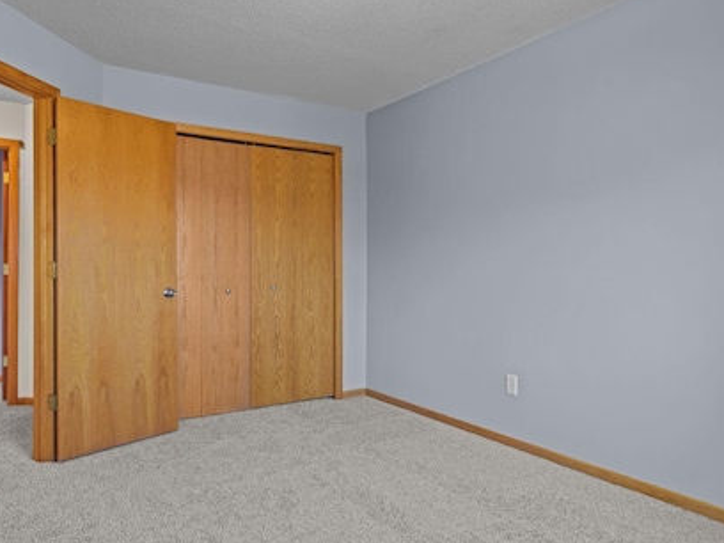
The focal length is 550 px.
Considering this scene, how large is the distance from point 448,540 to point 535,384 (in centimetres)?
130

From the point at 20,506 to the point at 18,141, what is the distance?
9.61ft

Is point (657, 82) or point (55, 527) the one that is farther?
point (657, 82)

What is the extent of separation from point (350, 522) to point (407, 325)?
202 centimetres

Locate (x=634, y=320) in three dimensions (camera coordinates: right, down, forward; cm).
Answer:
(128, 23, 275)

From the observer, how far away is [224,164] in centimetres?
393

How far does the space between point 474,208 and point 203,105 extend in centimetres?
199

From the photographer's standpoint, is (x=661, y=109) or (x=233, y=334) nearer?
(x=661, y=109)

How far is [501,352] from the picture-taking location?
3.42 meters

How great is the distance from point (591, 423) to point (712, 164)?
1343 millimetres

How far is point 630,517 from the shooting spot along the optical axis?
2425mm

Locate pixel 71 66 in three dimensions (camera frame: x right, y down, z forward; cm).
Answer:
(-170, -120, 310)

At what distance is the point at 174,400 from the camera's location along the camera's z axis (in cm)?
344

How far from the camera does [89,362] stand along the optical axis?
297 centimetres

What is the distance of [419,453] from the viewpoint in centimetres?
316

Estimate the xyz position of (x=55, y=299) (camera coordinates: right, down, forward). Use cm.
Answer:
(-166, 15, 287)

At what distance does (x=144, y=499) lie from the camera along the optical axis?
2.42 metres

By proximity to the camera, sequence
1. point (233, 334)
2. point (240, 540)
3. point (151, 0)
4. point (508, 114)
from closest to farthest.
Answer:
point (240, 540)
point (151, 0)
point (508, 114)
point (233, 334)

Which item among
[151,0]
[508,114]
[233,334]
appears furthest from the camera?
[233,334]

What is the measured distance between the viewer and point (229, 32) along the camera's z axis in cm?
297

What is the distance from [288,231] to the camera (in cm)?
421

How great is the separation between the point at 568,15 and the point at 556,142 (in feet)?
2.08

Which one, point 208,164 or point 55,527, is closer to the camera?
point 55,527
